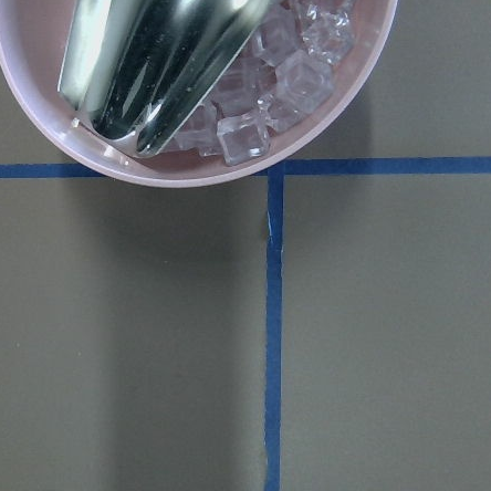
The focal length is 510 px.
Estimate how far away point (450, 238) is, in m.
0.311
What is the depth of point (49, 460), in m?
0.362
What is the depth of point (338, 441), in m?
0.323
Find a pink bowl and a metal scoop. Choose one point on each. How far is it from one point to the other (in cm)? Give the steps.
Pink bowl: pixel (37, 104), depth: about 26.9 cm
Metal scoop: pixel (159, 37), depth: about 26.8 cm
Offset across the image: about 7.3 cm
Depth offset = 26.9 - 26.8 = 0.1 cm
Total distance = sqrt(offset across the image^2 + depth offset^2) = sqrt(7.3^2 + 0.1^2) = 7.3 cm
